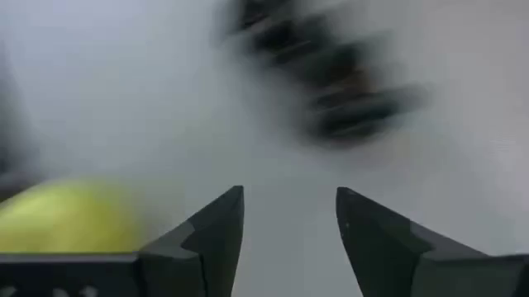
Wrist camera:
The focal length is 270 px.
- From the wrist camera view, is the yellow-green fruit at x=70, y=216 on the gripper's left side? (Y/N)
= Y
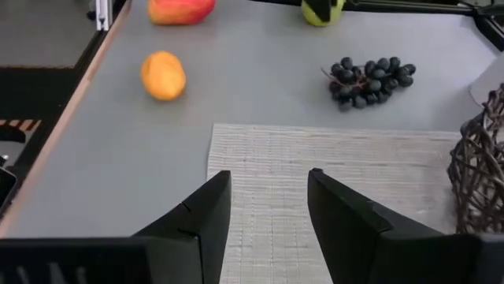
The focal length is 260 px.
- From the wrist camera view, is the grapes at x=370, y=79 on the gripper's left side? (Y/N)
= N
